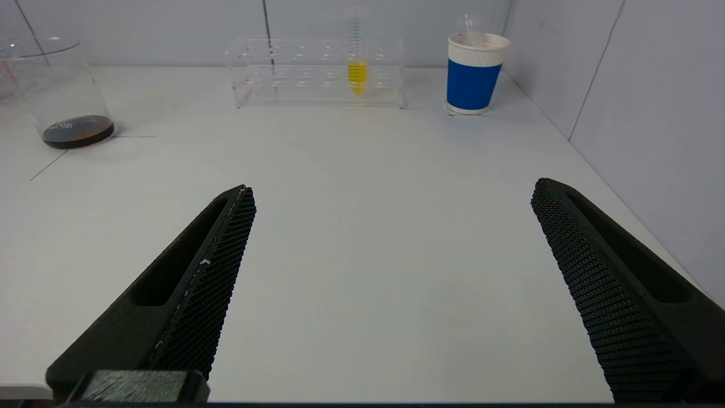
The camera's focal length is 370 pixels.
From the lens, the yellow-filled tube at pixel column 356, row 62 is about 0.498 metres away.
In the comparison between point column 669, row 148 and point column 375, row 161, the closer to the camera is point column 669, row 148.
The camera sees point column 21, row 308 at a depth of 0.251 metres.
